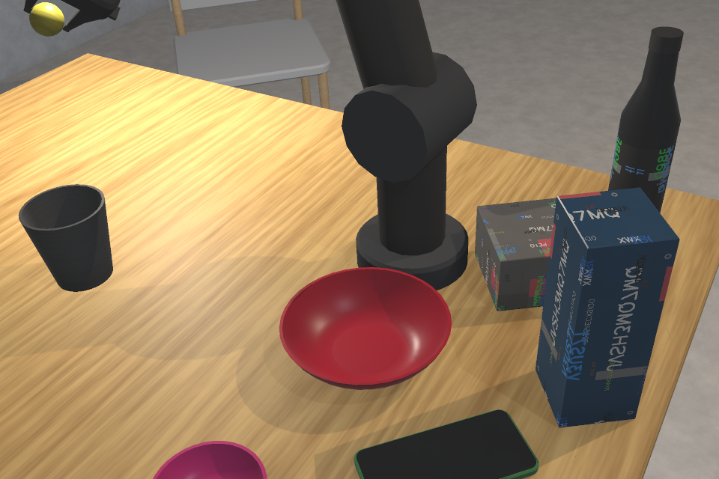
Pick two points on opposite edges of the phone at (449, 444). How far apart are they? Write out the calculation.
Real size ≈ 12.3 cm
Opposite edges: (378, 444), (527, 444)
Size in pixels = 527 − 378 = 149 px
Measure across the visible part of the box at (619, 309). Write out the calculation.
Real size ≈ 9.6 cm
Opposite edges: (543, 300), (661, 315)
Size in pixels = √((661 − 543)² + (315 − 300)²) = 119 px
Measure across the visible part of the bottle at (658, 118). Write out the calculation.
Real size ≈ 5.8 cm
Opposite edges: (623, 110), (680, 123)
Size in pixels = √((680 − 623)² + (123 − 110)²) = 58 px
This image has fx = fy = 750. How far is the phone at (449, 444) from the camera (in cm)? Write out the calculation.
Distance from the camera = focal length × real size / size in pixels = 750 × 12.3 / 149 = 61.9 cm
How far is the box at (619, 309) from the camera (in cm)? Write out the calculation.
Distance from the camera = focal length × real size / size in pixels = 750 × 9.6 / 119 = 60.5 cm
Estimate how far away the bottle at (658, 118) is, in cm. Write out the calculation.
Distance from the camera = focal length × real size / size in pixels = 750 × 5.8 / 58 = 75.0 cm
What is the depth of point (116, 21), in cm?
379.8
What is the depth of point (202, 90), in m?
1.238
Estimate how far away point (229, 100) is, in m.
1.201
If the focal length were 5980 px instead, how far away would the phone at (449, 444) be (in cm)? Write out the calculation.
Distance from the camera = focal length × real size / size in pixels = 5980 × 12.3 / 149 = 493.7 cm
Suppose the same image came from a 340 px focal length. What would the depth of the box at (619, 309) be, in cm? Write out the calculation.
Distance from the camera = focal length × real size / size in pixels = 340 × 9.6 / 119 = 27.4 cm
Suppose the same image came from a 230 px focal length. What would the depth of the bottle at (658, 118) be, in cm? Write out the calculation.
Distance from the camera = focal length × real size / size in pixels = 230 × 5.8 / 58 = 23.0 cm
